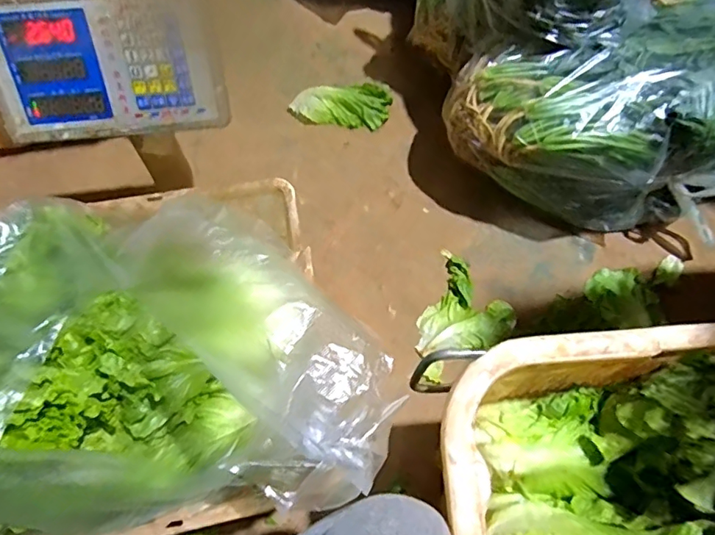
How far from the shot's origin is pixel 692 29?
2.353ft

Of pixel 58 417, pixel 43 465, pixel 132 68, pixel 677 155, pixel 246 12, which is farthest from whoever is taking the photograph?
pixel 246 12

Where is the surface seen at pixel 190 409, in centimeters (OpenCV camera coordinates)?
(-17.2, 14.7, 52.8)

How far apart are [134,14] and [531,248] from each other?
640 mm

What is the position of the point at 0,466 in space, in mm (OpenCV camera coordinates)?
(-261, 145, 373)

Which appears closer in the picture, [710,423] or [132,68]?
[710,423]

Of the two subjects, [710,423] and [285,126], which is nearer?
[710,423]

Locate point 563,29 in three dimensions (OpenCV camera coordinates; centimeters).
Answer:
(27.5, -31.7, 68.1)

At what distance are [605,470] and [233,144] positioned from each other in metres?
0.73

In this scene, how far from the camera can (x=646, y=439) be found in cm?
46.6

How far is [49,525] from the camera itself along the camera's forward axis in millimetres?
469

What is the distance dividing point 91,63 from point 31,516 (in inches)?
17.58

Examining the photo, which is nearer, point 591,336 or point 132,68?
point 591,336

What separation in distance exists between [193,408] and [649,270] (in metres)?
0.72

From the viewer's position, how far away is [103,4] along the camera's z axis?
1.710 ft

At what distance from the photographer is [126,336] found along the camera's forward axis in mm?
498

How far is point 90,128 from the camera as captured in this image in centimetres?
56.8

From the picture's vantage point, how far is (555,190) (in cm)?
80.8

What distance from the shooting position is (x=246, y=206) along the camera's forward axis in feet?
2.04

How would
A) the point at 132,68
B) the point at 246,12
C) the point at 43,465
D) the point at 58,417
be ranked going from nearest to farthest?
the point at 43,465
the point at 58,417
the point at 132,68
the point at 246,12

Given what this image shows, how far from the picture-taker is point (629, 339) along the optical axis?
1.381ft

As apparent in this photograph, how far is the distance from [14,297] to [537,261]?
70.5 centimetres

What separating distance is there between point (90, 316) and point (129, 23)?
30.4cm
